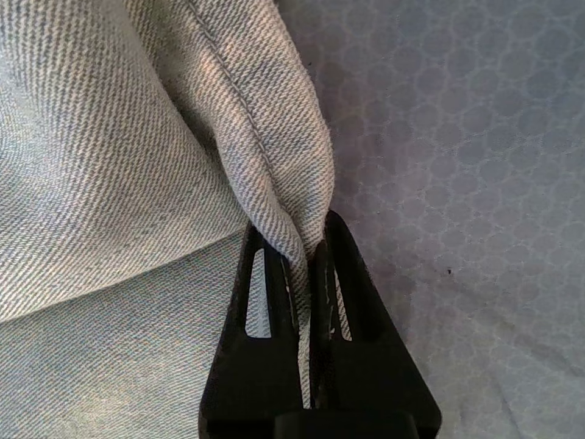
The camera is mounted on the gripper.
I'm wondering how far the surface at (x=334, y=21) is from the surface at (x=311, y=197).
Answer: 50 millimetres
Give the pixel coordinates of the hem.
Answer: (x=287, y=164)
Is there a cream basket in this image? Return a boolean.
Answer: False
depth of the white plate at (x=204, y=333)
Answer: No white plate in view
Between the surface at (x=172, y=402) and the surface at (x=397, y=31), which is at greater depth?
Answer: The surface at (x=172, y=402)
